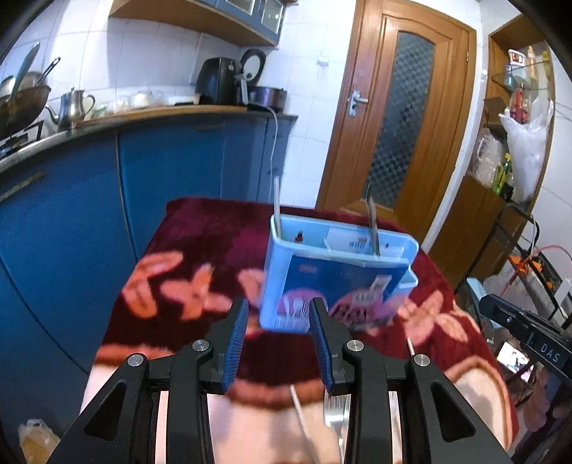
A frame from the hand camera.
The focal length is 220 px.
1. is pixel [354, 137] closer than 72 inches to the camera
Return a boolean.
True
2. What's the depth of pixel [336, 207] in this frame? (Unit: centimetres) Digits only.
157.9
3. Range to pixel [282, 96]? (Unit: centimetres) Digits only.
122.4
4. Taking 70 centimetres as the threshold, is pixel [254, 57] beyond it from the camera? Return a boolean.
True
